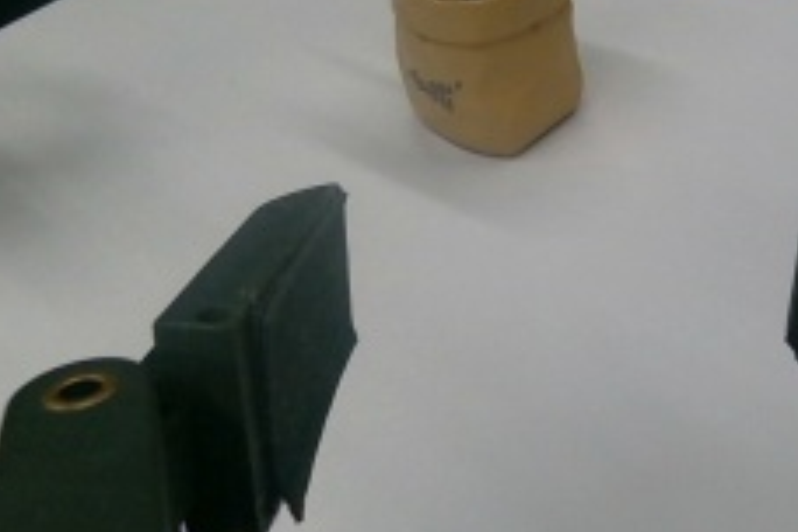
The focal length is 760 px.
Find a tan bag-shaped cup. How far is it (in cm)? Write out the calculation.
Position in the image: (488, 54)
Edge pixels: (396, 51), (570, 31)
Size in pixels = sqrt((570 - 396)^2 + (51 - 31)^2) = 175 px
Actual size: about 7.5 cm
Distance = focal length * actual size / size in pixels = 760 * 7.5 / 175 = 32.6 cm
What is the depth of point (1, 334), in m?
0.307
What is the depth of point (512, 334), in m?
0.264
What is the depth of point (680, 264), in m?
0.274
